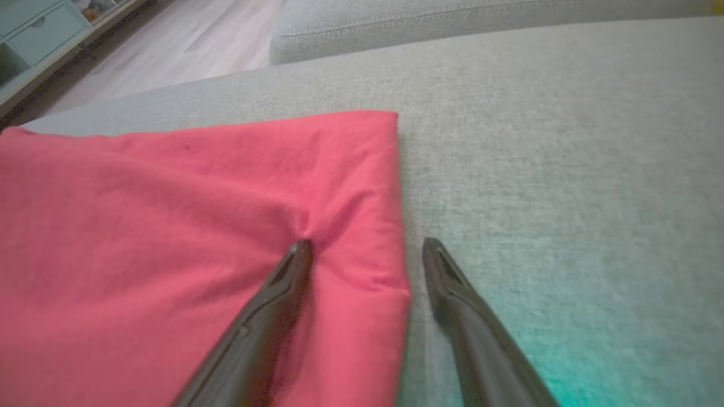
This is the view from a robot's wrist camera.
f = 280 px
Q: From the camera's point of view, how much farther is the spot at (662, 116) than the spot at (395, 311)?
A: 3.3 centimeters
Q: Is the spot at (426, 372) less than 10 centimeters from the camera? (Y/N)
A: Y
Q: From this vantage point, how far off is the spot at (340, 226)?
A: 9.9 centimeters
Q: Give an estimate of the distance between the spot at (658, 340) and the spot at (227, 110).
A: 24.1 centimeters
